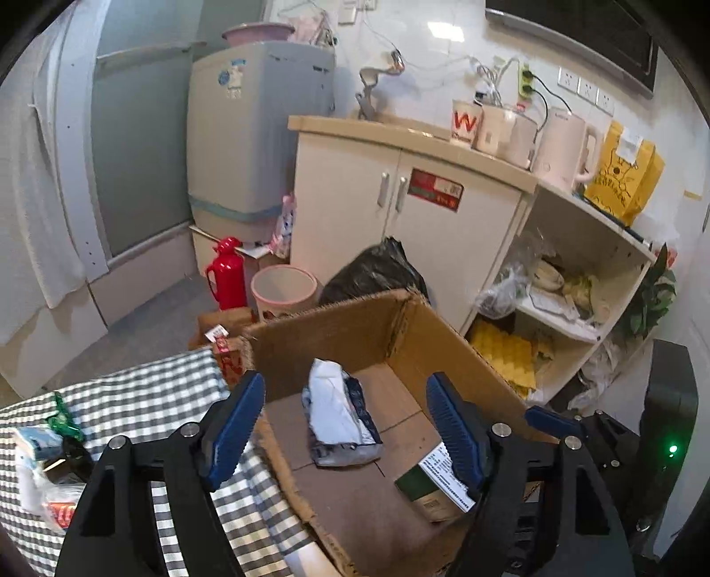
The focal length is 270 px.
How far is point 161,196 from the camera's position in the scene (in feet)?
3.106

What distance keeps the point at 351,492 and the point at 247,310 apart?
0.661m

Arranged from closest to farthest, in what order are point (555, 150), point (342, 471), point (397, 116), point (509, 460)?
point (509, 460) → point (342, 471) → point (555, 150) → point (397, 116)

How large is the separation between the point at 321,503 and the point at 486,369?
240 mm

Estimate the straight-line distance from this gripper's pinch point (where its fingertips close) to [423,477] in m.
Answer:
0.184

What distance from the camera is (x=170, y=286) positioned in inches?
46.77

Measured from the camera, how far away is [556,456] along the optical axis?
0.195ft

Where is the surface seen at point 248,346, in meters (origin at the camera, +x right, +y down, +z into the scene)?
(-0.091, 0.039, 0.246)

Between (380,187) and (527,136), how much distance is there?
0.454 metres

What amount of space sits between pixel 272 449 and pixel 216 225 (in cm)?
106.7

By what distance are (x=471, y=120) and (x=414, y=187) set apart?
255 mm

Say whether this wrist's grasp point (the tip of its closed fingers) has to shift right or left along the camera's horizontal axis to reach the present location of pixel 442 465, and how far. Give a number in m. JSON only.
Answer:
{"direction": "right", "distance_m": 0.096}

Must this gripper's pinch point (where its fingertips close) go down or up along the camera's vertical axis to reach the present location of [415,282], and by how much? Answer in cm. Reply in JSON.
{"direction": "up", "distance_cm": 9.2}

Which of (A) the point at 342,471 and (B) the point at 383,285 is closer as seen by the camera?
(A) the point at 342,471

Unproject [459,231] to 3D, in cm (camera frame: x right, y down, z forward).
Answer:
(31.0, -19.6, 67.6)

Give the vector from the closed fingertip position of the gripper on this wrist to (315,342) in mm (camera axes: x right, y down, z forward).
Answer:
(-34, 9, 187)

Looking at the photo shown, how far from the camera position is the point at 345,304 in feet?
1.008

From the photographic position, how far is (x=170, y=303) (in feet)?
3.637

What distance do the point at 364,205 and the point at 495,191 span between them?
385 mm

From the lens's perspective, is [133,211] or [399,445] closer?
[399,445]

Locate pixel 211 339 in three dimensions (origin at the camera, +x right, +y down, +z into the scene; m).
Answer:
(-0.376, 0.099, 0.702)

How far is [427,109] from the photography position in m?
0.846

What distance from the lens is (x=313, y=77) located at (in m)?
0.749

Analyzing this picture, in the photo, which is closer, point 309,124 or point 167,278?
point 309,124

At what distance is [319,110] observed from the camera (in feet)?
2.854

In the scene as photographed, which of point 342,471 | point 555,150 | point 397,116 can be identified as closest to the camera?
point 342,471

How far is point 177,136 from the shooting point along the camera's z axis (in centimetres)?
85.0
